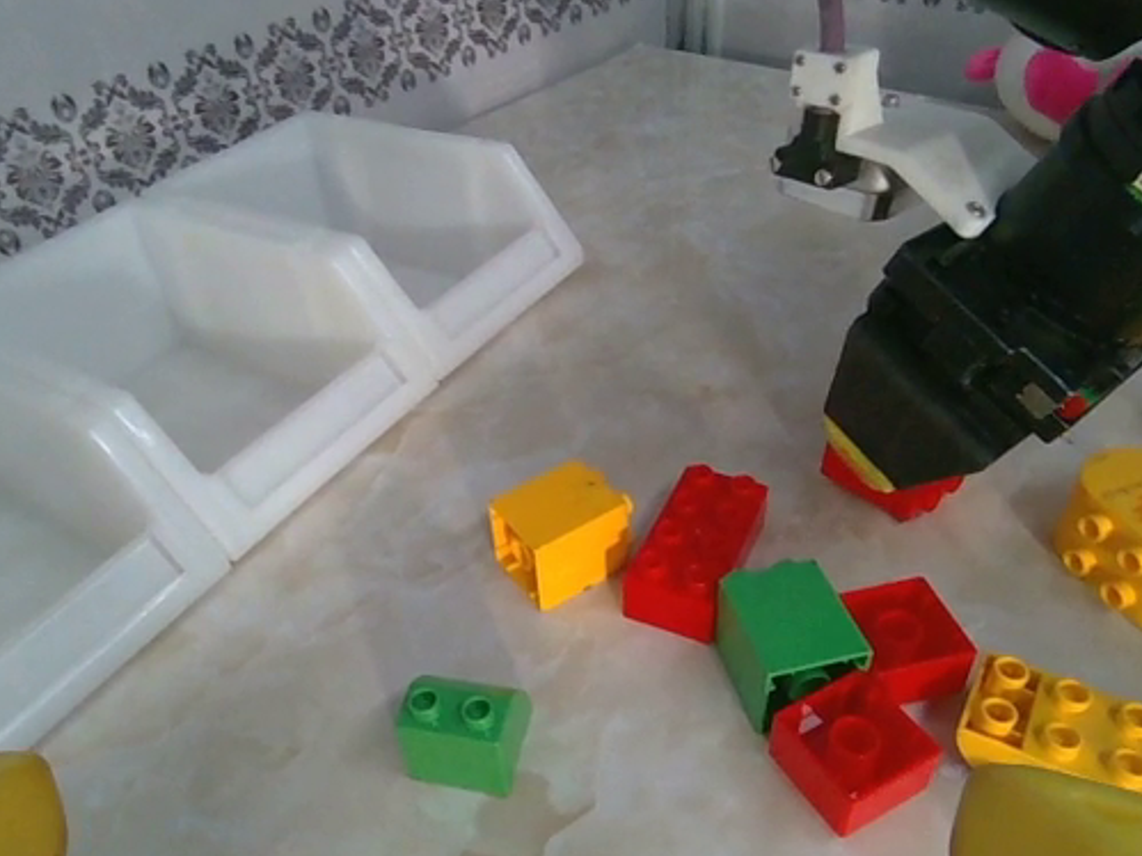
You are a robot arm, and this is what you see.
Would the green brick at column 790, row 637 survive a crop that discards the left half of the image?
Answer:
yes
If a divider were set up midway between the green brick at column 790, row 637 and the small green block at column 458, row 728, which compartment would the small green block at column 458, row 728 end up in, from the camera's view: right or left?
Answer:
left
